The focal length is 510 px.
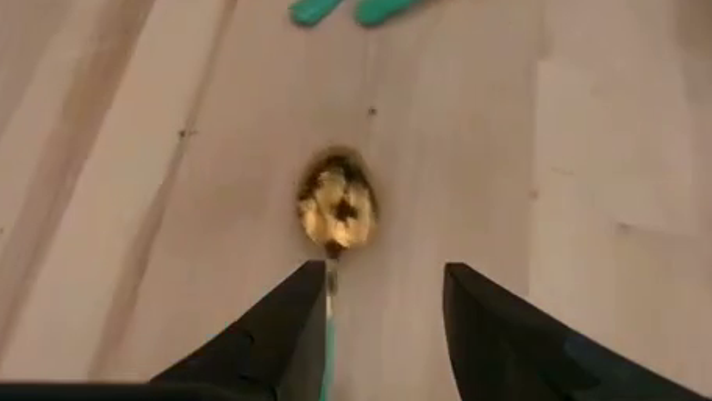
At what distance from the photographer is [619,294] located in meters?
0.260

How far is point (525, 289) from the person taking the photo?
0.837 ft

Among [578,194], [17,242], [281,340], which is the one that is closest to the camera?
[281,340]

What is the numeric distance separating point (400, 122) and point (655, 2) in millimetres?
205

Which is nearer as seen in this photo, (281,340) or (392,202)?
(281,340)

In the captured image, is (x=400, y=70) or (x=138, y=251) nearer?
(x=138, y=251)

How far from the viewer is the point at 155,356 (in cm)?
22.3

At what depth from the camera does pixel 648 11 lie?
1.103ft

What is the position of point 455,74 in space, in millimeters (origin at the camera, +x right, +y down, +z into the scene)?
(59, -75, 300)

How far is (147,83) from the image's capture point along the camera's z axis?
10.84 inches

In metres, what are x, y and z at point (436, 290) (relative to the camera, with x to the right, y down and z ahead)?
(0.039, 0.044, 0.250)

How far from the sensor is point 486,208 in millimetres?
269

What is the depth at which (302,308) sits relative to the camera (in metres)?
0.079

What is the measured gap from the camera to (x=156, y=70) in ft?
0.915

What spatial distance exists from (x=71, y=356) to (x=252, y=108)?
0.150m

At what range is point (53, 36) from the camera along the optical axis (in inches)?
11.03

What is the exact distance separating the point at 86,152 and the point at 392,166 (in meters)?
0.160

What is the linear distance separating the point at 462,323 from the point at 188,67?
0.242m

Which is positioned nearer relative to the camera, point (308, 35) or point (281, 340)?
point (281, 340)

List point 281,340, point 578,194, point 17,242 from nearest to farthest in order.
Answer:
point 281,340, point 17,242, point 578,194

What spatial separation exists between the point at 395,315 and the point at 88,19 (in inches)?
9.54

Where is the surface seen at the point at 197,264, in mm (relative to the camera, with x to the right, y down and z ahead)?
(-76, 31, 241)

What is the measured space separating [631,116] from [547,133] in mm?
56
